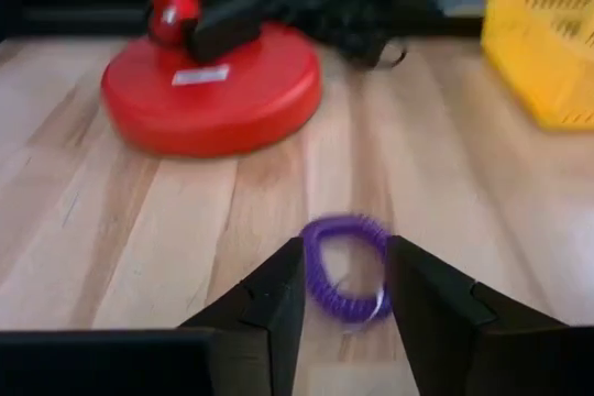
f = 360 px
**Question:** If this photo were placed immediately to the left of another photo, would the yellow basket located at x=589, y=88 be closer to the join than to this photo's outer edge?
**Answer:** yes

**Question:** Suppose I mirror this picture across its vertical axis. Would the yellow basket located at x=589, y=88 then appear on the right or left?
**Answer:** left

